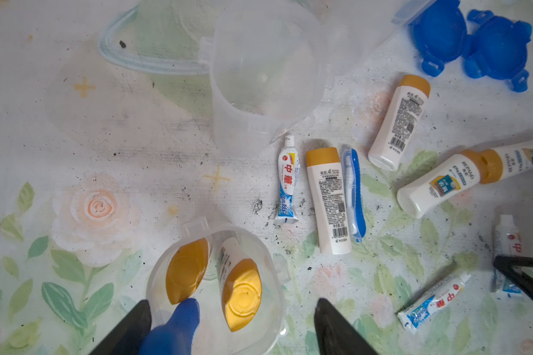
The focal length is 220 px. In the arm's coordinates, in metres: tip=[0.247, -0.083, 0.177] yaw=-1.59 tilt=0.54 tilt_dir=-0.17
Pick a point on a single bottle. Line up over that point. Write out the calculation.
Single bottle: at (329, 203)
Spot straight below the gripper: (229, 277)
Error right in the picture ≈ 0.121 m
Error up in the picture ≈ 0.046 m
Picture right, in the arm's axes = (cos(yaw), sin(yaw)) = (cos(-1.59), sin(-1.59)) = (-0.019, -1.000)
Picture up, in the arm's axes = (-sin(yaw), cos(yaw)) = (1.000, -0.019)
Move = error right × picture right + error up × picture up = 0.121 × (-0.019, -1.000) + 0.046 × (1.000, -0.019) = (0.044, -0.122) m
Goal = tip + move = (0.247, -0.083) + (0.044, -0.122) = (0.291, -0.205) m
Length of the move = √(0.044² + (-0.122)²) = 0.130 m
Already lined up (within 0.02 m)? 0.130 ≥ 0.02, so no
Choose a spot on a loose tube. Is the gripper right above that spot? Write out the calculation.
Loose tube: at (434, 300)
Spot straight below the gripper: (229, 277)
Error right in the picture ≈ 0.260 m
Error up in the picture ≈ -0.067 m
Picture right, in the arm's axes = (cos(yaw), sin(yaw)) = (cos(-1.59), sin(-1.59)) = (-0.019, -1.000)
Picture up, in the arm's axes = (-sin(yaw), cos(yaw)) = (1.000, -0.019)
Move = error right × picture right + error up × picture up = 0.260 × (-0.019, -1.000) + (-0.067) × (1.000, -0.019) = (-0.072, -0.259) m
Goal = tip + move = (0.247, -0.083) + (-0.072, -0.259) = (0.175, -0.342) m
Length of the move = √((-0.072)² + (-0.259)²) = 0.269 m
Lined up (within 0.02 m)? 0.269 ≥ 0.02, so no
